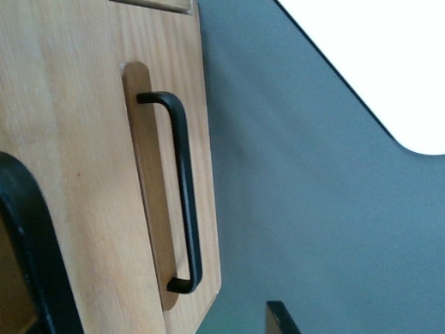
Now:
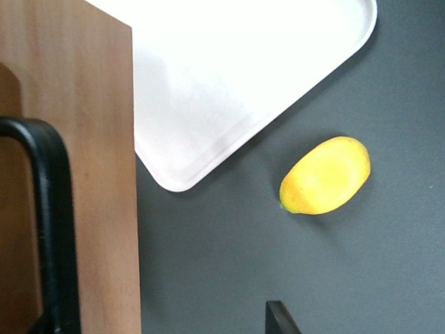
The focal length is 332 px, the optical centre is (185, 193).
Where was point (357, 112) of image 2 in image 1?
out of view
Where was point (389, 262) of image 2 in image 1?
out of view
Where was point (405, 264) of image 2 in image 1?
out of view
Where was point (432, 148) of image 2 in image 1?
out of view
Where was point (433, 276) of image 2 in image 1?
out of view
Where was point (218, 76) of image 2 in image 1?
out of view
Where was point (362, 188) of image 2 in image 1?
out of view
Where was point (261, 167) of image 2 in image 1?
out of view
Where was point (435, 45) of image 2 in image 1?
out of view
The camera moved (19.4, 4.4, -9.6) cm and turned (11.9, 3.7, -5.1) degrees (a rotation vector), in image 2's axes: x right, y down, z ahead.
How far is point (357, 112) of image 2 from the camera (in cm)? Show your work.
Match in image 1: out of view, so can't triangulate
Depth by eye ≈ 29.8 cm
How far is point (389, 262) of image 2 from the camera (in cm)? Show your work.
Match in image 1: out of view, so can't triangulate
Depth by eye ≈ 30.5 cm
